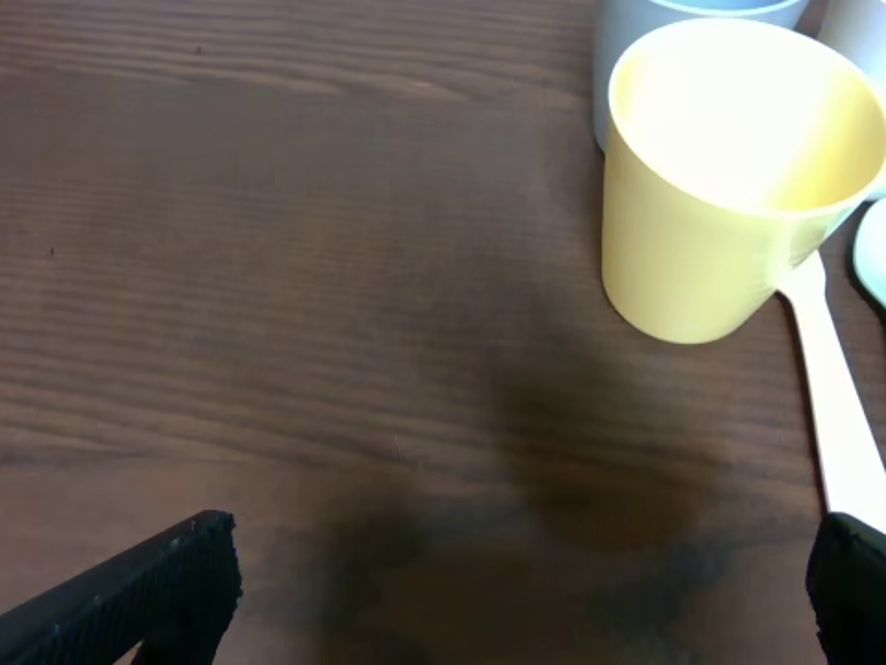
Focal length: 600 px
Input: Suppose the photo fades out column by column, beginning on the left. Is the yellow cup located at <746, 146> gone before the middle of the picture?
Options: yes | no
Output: no
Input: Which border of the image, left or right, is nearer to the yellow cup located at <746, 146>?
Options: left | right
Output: right
